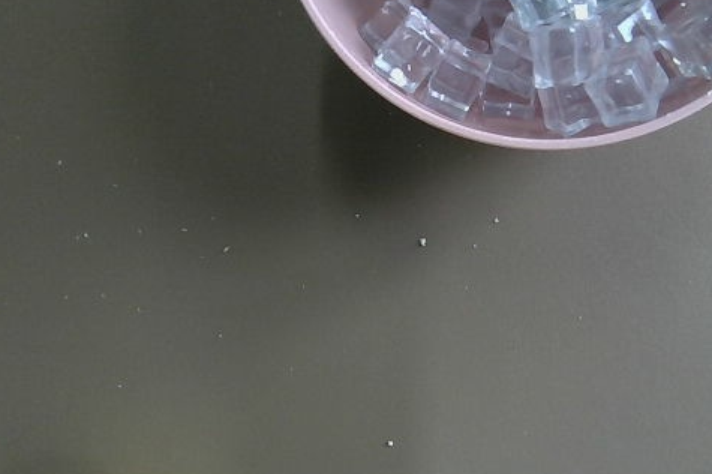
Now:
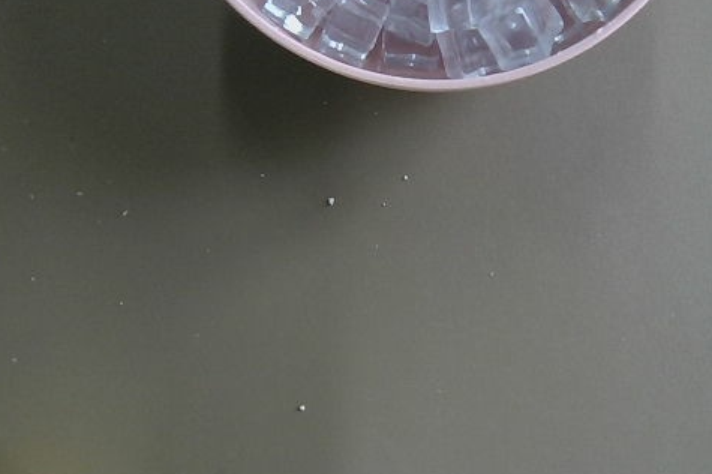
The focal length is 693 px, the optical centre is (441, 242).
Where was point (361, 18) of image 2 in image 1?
[464, 72]
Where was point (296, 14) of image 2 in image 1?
[403, 69]
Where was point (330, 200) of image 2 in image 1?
[422, 240]
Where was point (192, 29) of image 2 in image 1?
[294, 73]
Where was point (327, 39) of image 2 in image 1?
[430, 92]
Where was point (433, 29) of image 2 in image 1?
[537, 84]
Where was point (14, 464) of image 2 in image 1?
out of view
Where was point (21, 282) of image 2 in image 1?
[128, 312]
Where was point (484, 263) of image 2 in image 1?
[573, 306]
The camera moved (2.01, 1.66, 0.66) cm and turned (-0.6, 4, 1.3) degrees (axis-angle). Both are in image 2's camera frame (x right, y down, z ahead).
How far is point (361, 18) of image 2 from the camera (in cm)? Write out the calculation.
Same point in image 1: (464, 72)
Lens distortion: small
Without the rotation = (464, 72) rotated by (0.6, -4, -1.3) degrees = (412, 64)
Shift in x = 412 - 361 = 51 px
Pixels from centre = 412 - 441 = -29 px
Depth = (focal length × move right - pixels from centre × move ahead) / shift = (693 × 2.01 - (-29) × 0.66) / 51 = (1392.93 - (-19.14)) / 51 = 1412.07 / 51 = 27.7 cm
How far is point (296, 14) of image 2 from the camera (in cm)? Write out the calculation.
Same point in image 1: (403, 69)
Lens distortion: small
Without the rotation = (403, 69) rotated by (0.6, -4, -1.3) degrees = (350, 62)
Shift in x = 350 - 296 = 54 px
Pixels from centre = 350 - 441 = -91 px
Depth = (focal length × move right - pixels from centre × move ahead) / shift = (693 × 2.01 - (-91) × 0.66) / 54 = (1392.93 - (-60.06)) / 54 = 1452.99 / 54 = 26.9 cm
